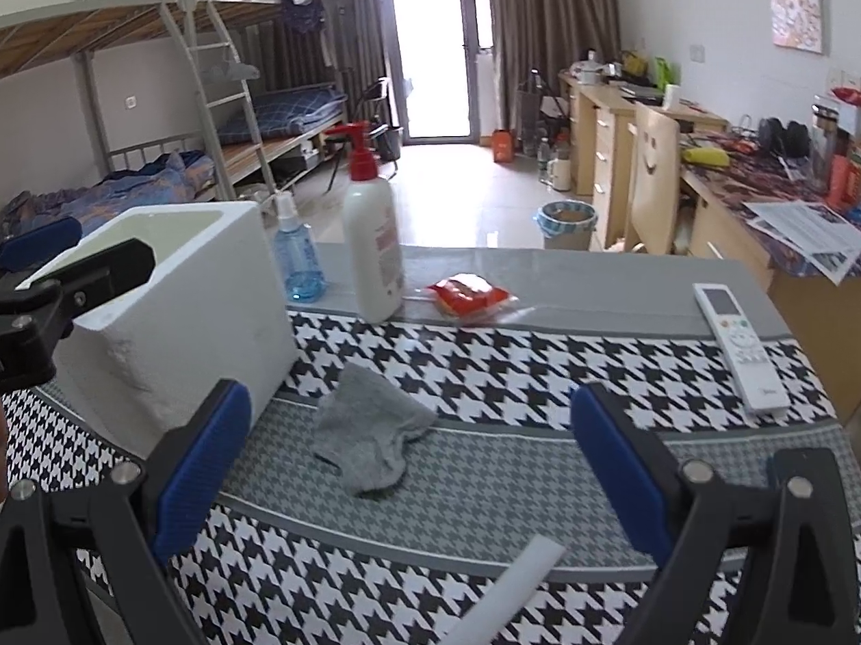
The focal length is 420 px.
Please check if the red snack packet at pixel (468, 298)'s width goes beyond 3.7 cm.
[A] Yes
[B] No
[A] Yes
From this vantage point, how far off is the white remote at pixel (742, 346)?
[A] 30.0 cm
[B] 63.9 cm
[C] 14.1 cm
[A] 30.0 cm
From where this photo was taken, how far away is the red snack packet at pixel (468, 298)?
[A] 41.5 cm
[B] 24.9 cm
[A] 41.5 cm
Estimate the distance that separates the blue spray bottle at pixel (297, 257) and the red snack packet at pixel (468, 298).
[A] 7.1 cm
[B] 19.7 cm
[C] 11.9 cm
[B] 19.7 cm
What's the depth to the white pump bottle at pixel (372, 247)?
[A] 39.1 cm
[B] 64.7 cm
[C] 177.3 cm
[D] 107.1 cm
[A] 39.1 cm
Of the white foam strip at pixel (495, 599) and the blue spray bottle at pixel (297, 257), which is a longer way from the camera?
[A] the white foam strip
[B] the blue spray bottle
[B] the blue spray bottle
